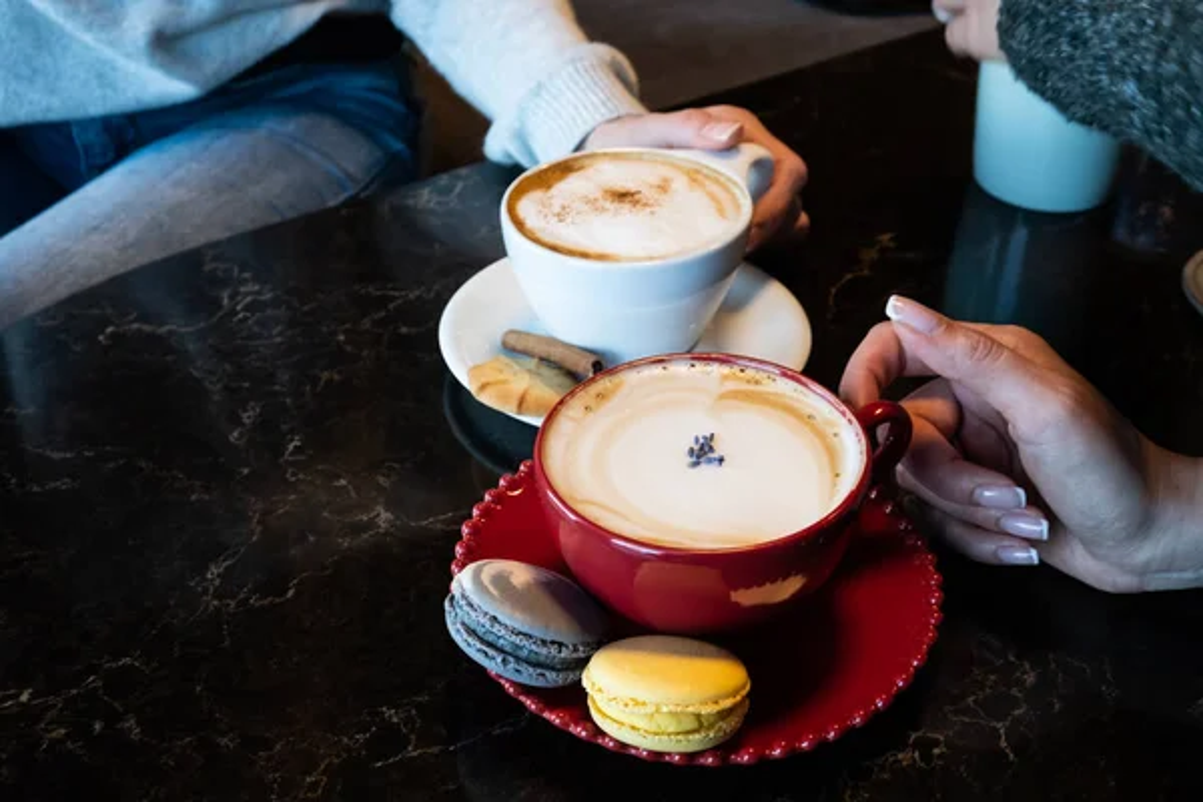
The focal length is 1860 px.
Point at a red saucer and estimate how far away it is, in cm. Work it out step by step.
Position in the image: (780, 656)
Endpoints: (452, 572), (925, 656)
Apparent span = sqrt((925 - 452)^2 + (656 - 572)^2) = 480 px
Real span: about 15.8 cm
Depth = focal length * real span / apparent span = 1860 * 15.8 / 480 = 61.2 cm
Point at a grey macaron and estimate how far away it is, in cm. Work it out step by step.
Position in the image: (524, 622)
Endpoints: (452, 594), (596, 650)
Apparent span = sqrt((596 - 452)^2 + (650 - 594)^2) = 155 px
Real span: about 4.9 cm
Depth = focal length * real span / apparent span = 1860 * 4.9 / 155 = 58.8 cm
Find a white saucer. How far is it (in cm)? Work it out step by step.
Position in the image: (728, 331)
Endpoints: (440, 323), (809, 323)
Apparent span = 809 - 440 = 369 px
Real span: about 15.5 cm
Depth = focal length * real span / apparent span = 1860 * 15.5 / 369 = 78.1 cm
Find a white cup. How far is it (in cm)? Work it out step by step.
Position in the image: (636, 285)
Endpoints: (540, 321), (770, 179)
Apparent span = sqrt((770 - 540)^2 + (321 - 179)^2) = 270 px
Real span: about 10.6 cm
Depth = focal length * real span / apparent span = 1860 * 10.6 / 270 = 73.0 cm
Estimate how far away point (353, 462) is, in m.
0.72
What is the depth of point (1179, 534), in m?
0.64
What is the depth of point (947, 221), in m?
0.87
